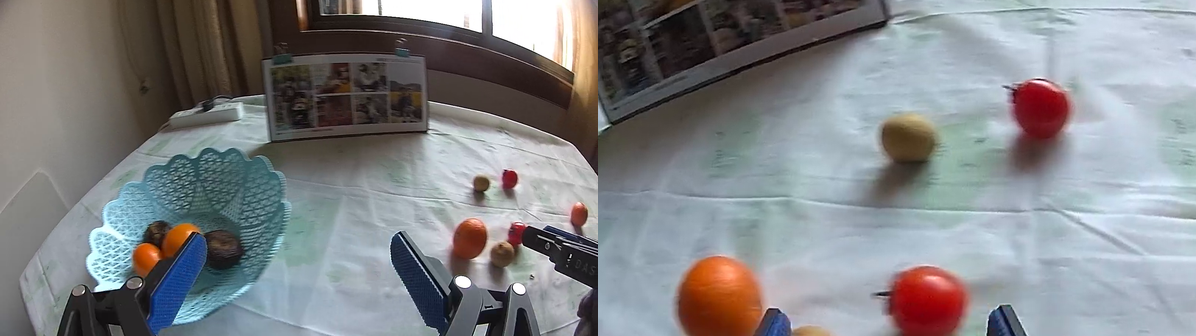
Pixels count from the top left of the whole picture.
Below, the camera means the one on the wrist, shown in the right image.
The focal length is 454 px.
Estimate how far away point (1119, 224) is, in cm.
16.4
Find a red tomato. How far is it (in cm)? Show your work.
Location: (928, 303)
Endpoints: (888, 303), (966, 303)
Span in the image = 966 - 888 = 78 px
Actual span ~ 2.6 cm
Distance from the camera = focal length * actual span / span in the image = 454 * 2.6 / 78 = 15.1 cm
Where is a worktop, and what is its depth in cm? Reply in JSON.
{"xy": [1151, 127], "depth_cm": 19.3}
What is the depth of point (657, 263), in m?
0.226
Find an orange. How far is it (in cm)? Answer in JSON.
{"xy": [720, 304], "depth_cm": 15.6}
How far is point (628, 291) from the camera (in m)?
0.217
